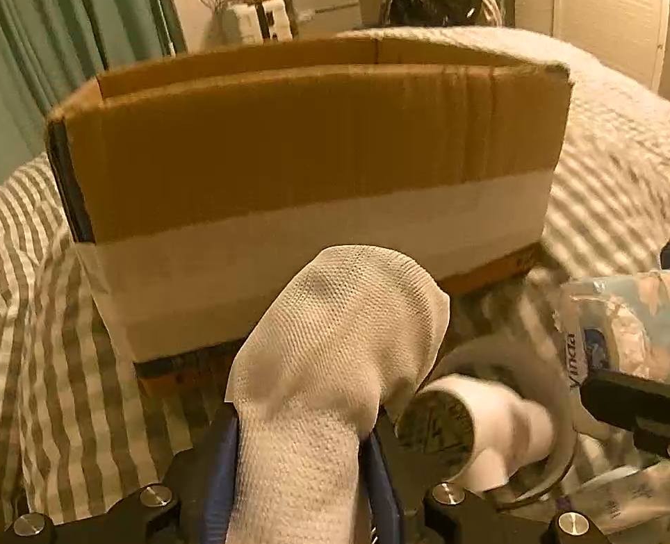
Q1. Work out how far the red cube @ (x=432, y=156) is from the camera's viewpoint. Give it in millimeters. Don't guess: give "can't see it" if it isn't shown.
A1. can't see it

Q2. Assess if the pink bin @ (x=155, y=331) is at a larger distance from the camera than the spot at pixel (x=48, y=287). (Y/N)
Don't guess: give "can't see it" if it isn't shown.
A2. can't see it

